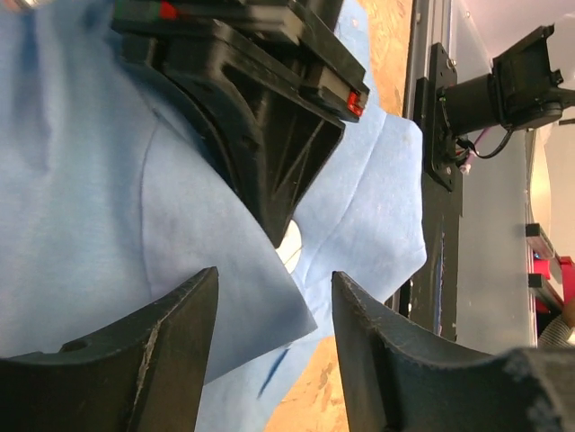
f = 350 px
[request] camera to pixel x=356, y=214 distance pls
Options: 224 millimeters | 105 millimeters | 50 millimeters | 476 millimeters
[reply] 224 millimeters
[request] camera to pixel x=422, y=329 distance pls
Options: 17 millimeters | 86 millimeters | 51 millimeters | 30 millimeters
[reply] 86 millimeters
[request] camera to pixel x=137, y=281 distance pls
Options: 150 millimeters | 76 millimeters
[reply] 150 millimeters
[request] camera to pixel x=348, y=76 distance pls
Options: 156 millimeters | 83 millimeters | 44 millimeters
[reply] 156 millimeters
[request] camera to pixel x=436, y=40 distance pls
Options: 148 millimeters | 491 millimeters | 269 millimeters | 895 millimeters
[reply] 491 millimeters
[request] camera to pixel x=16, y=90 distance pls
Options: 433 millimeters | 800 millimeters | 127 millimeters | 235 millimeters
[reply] 127 millimeters
